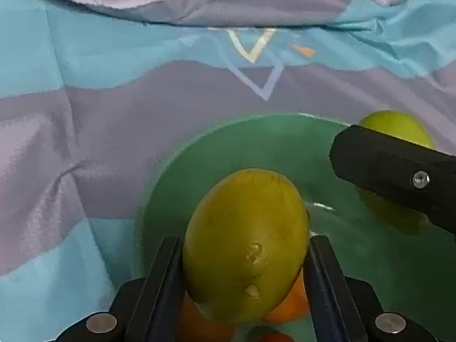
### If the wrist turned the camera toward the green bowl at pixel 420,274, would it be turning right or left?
right

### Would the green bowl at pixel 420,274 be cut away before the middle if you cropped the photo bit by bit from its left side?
no

